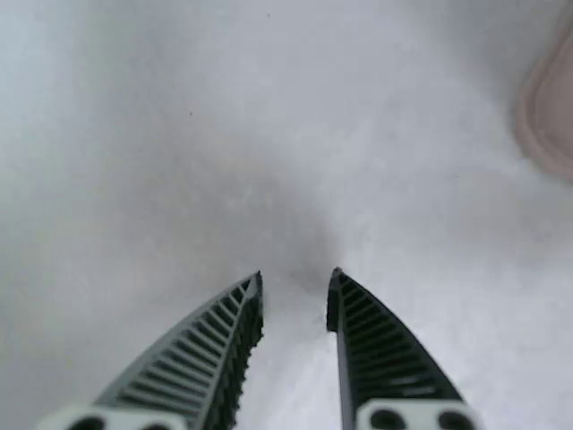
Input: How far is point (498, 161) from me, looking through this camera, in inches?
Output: About 5.0 in.
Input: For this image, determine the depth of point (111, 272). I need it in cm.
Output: Roughly 14.3 cm from the viewpoint.
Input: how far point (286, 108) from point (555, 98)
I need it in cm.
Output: Around 8.2 cm, point to point.
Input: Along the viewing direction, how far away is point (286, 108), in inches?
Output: Point (286, 108) sits about 5.3 in away.
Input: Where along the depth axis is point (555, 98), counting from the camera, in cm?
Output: It's about 12.2 cm away.
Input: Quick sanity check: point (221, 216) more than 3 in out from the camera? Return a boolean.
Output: True
